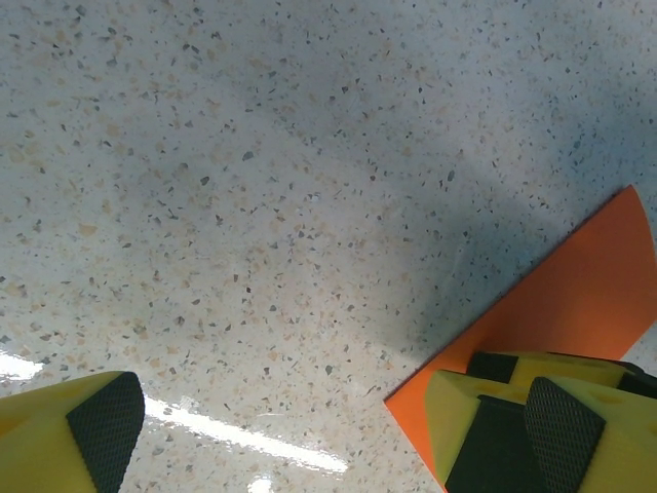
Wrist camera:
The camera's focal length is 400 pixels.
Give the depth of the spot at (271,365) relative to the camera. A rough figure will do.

Approximately 166 mm.

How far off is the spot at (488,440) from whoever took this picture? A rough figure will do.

The camera is 129 mm from the spot at (488,440).

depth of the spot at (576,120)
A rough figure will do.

Close to 214 mm.

